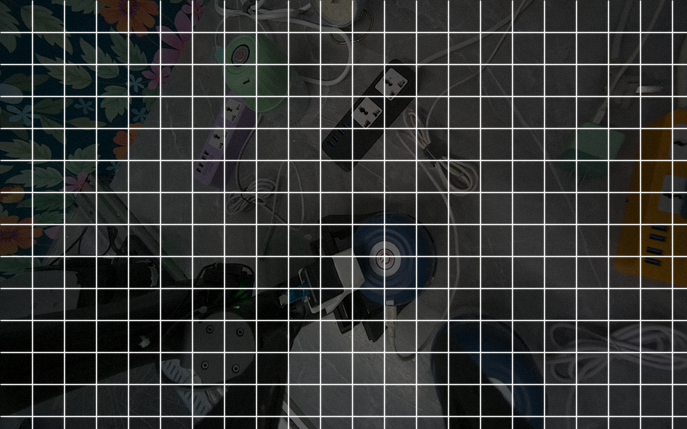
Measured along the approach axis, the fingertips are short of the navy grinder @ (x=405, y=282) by 101 mm.
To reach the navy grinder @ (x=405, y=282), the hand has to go right.
